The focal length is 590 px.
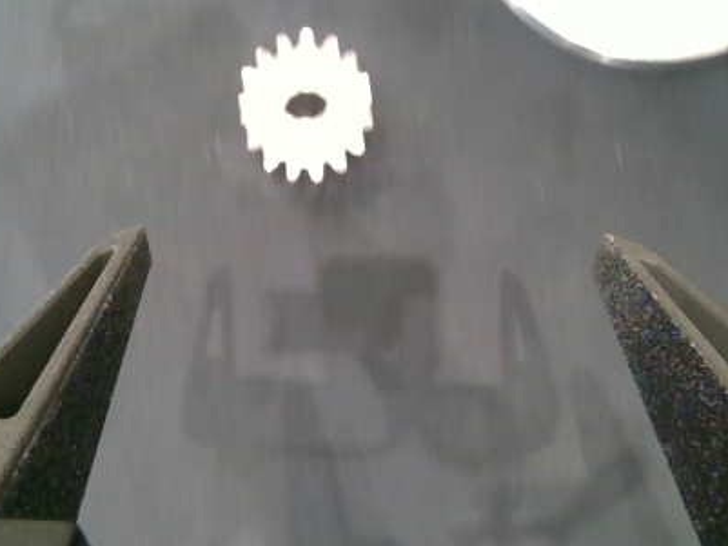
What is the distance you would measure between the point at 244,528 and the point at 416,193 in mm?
136

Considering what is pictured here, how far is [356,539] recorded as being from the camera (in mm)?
213

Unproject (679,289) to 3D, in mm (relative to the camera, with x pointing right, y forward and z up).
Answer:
(56, 109, -3)

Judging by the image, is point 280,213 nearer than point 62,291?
No

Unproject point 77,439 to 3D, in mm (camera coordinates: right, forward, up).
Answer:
(-43, 86, -25)

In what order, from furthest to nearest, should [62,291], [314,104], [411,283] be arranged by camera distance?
[411,283]
[314,104]
[62,291]

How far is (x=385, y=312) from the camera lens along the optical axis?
0.213m

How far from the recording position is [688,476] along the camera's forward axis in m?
0.097

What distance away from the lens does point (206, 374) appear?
0.208 m

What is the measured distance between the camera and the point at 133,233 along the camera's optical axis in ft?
0.378

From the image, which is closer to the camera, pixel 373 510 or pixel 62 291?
pixel 62 291

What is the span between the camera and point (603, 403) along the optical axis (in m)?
0.219

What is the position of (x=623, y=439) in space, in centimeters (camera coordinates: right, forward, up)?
(9.3, 22.0, -6.0)

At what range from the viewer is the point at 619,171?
0.220 m

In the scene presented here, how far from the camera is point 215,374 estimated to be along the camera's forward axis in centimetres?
20.9

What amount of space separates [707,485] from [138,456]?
17.8 centimetres

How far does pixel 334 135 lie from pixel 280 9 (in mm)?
58

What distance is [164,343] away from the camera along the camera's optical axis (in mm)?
207

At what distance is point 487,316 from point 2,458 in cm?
17.2

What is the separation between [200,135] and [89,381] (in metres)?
0.135

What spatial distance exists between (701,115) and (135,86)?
0.677ft

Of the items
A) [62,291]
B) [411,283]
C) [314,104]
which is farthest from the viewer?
[411,283]

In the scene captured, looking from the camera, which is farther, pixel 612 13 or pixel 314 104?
pixel 612 13
